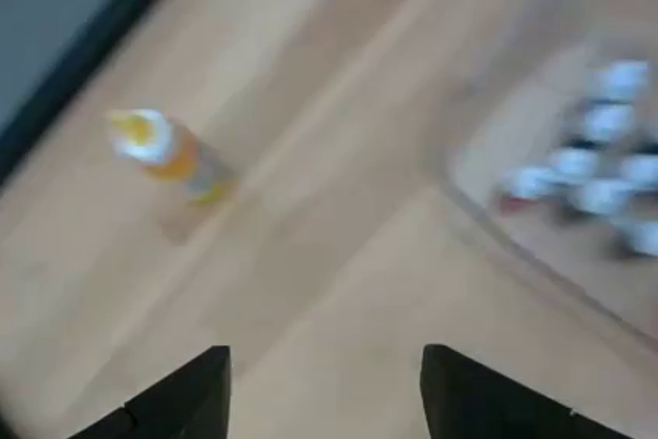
Shift the hand to face the small bottle at pixel <156, 142>: how much over and up or down?
67 millimeters to the left, then 35 millimeters up

Along the tool's pointing axis, how far past the tip is the small bottle at pixel <156, 142>?
172 millimeters

